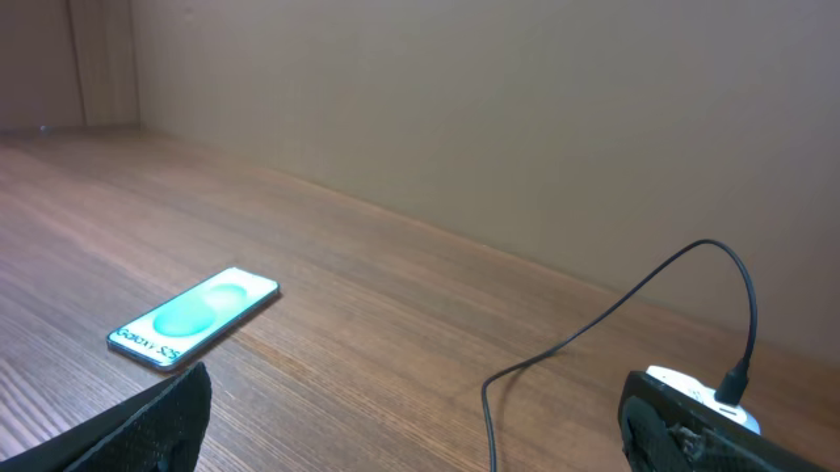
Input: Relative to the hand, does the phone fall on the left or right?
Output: Left!
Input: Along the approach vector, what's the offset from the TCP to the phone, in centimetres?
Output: About 21.2 centimetres along the axis.
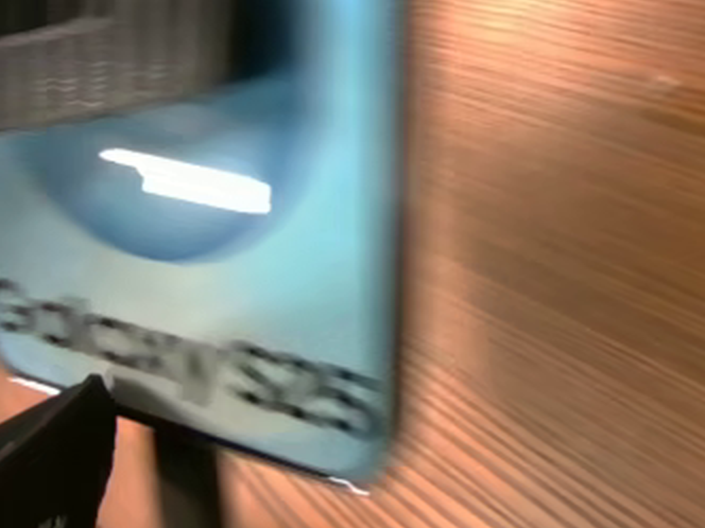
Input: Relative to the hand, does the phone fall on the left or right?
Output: Left!
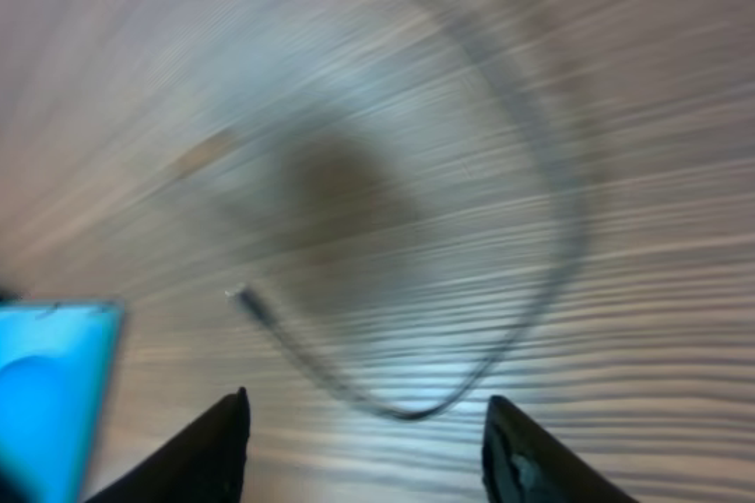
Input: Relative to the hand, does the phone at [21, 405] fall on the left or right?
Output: Left!
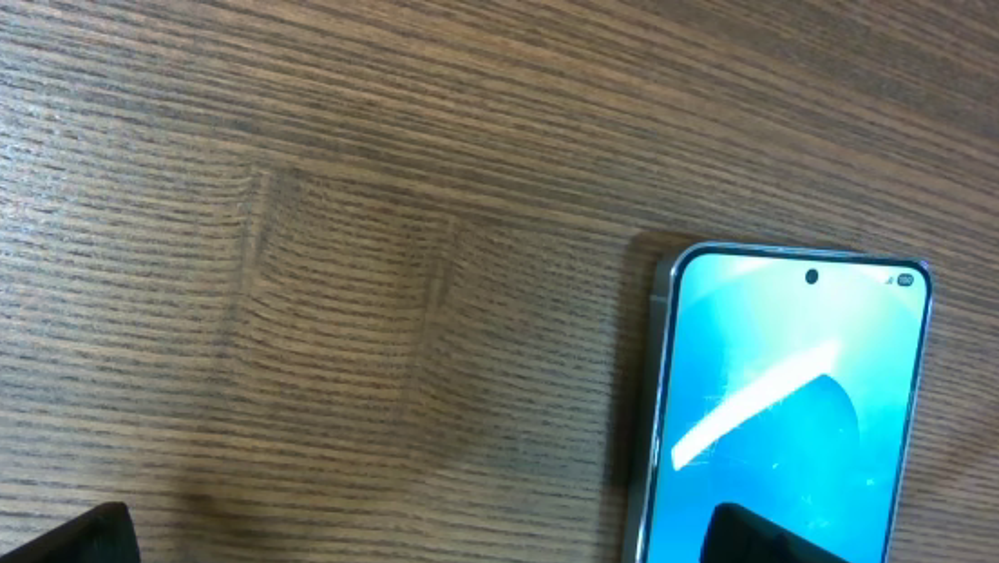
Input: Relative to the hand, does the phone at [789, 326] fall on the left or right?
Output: Right!
